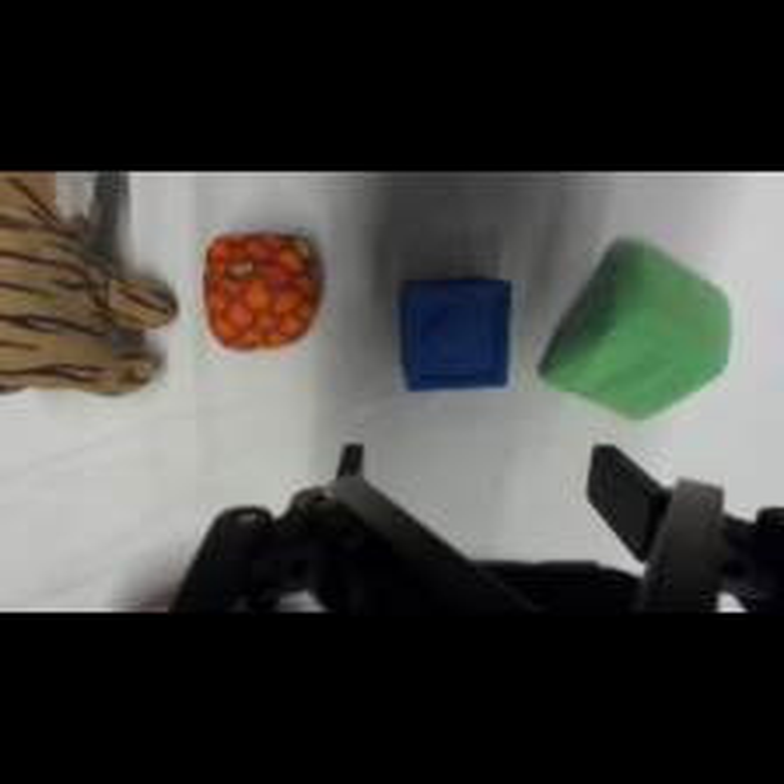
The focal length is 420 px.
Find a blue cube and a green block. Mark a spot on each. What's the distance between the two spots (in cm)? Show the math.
Blue cube: at (456, 334), depth ≈ 22.4 cm
Green block: at (649, 334), depth ≈ 23.2 cm
Difference in the image plane ≈ 10.6 cm
Depth difference = 23.2 - 22.4 = 0.8 cm
Straight-line distance = √(difference in the image plane² + depth difference²) = √(10.6² + 0.8²) = 10.6 cm
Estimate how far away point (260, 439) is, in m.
0.29
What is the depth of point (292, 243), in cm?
21.9
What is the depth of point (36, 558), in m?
0.30
